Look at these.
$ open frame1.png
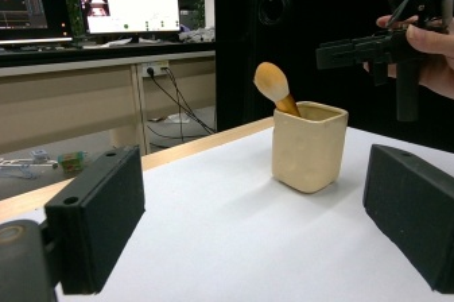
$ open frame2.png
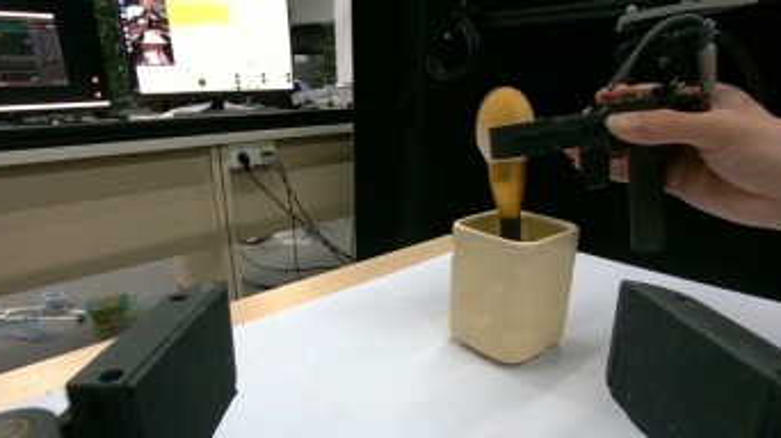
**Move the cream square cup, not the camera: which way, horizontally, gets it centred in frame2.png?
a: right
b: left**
b

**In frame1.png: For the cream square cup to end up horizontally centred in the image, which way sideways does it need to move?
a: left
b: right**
a

